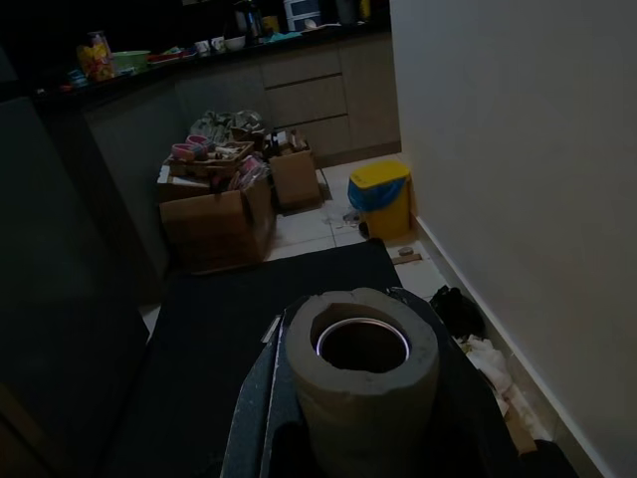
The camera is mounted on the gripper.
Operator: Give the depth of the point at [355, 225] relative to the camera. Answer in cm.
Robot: Approx. 182.6 cm.
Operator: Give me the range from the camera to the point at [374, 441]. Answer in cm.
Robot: Approx. 6.4 cm.
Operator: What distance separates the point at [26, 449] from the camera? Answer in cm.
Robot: Approx. 87.6 cm.
